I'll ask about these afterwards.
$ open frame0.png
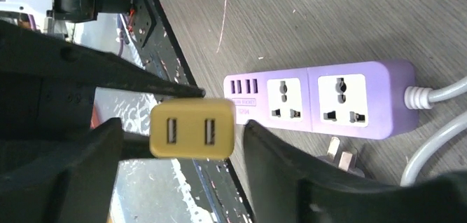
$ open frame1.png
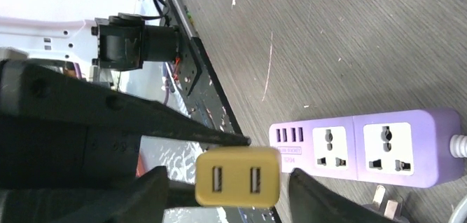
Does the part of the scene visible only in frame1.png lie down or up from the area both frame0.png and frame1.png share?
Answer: Up
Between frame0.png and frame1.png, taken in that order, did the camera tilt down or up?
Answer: Up
